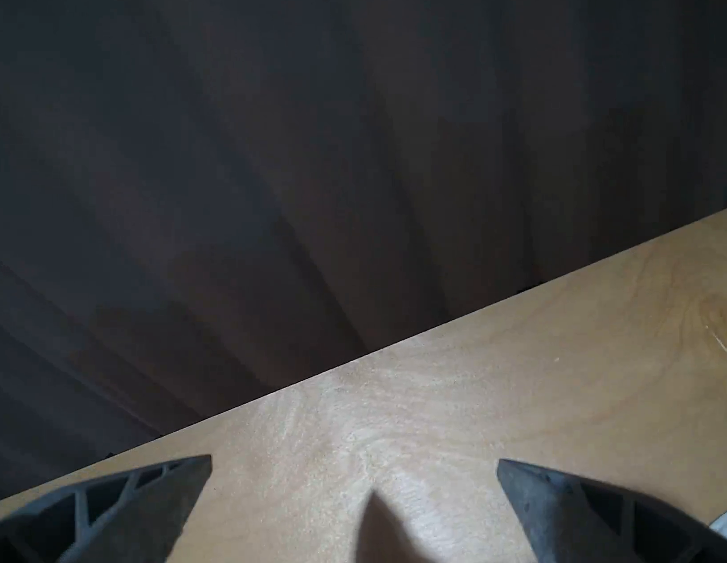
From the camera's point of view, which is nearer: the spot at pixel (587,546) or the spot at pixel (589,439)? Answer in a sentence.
The spot at pixel (587,546) is nearer.
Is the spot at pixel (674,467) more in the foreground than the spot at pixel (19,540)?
No.
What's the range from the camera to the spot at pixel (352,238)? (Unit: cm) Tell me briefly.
Close to 85.0 centimeters.
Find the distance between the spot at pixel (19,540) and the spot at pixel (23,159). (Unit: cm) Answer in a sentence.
I get 76.0 centimeters.
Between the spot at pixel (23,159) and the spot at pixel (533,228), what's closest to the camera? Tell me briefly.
Closer: the spot at pixel (23,159)
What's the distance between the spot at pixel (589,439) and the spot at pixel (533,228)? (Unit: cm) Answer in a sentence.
That's roughly 81.0 centimeters.
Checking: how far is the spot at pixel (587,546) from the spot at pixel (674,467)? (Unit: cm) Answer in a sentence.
It comes to 12.9 centimeters.
